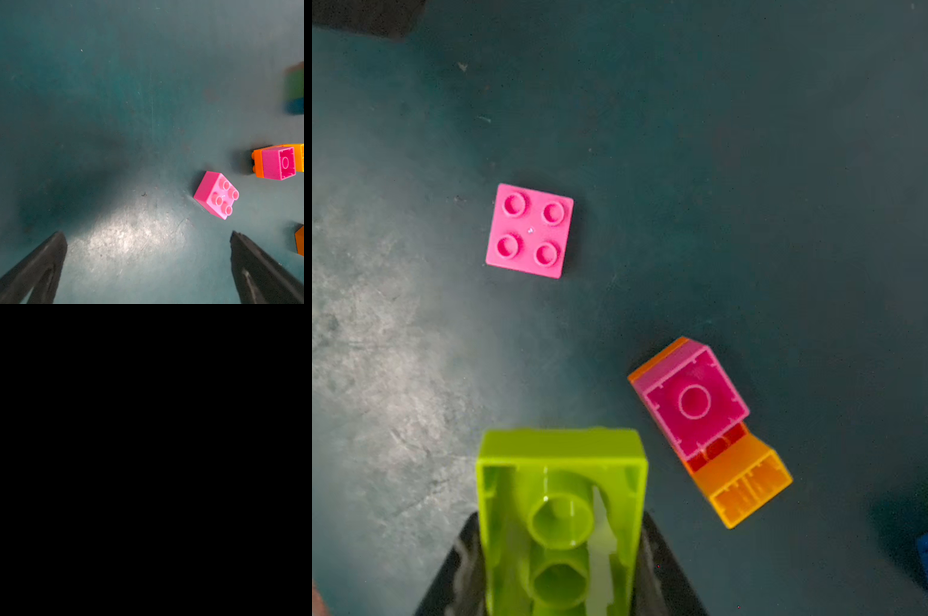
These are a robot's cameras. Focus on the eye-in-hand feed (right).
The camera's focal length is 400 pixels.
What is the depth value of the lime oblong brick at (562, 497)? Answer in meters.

0.078 m

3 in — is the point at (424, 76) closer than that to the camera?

no

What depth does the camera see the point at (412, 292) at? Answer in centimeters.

17.4 cm

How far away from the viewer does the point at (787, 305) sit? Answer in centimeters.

21.3 cm

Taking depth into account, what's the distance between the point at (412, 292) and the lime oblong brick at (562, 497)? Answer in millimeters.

135 mm

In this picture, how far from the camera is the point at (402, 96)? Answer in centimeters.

16.9 cm

